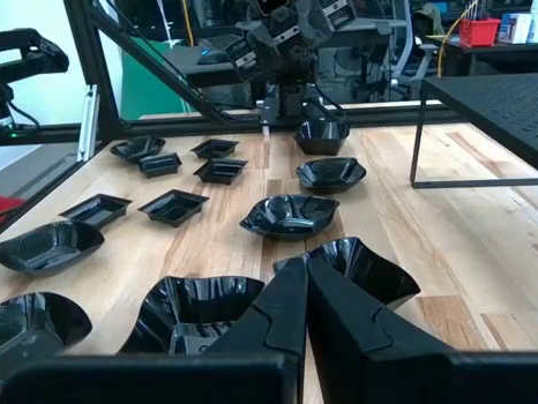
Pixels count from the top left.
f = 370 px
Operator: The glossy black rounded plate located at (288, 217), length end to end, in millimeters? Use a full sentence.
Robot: Judging from the image, the glossy black rounded plate located at (288, 217) is about 92mm long.
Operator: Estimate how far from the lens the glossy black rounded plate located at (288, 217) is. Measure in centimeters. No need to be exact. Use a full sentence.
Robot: In this image, the depth of the glossy black rounded plate located at (288, 217) is roughly 40cm.
